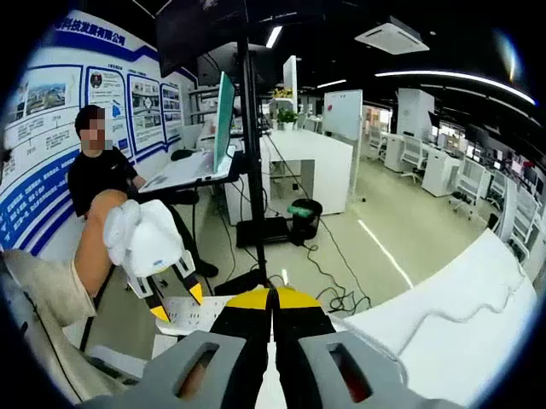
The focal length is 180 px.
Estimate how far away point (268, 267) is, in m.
1.282
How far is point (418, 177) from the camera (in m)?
2.600
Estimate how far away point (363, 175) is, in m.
2.962
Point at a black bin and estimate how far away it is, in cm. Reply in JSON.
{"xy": [304, 226], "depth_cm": 150.0}
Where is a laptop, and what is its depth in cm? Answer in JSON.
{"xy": [209, 165], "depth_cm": 48.8}
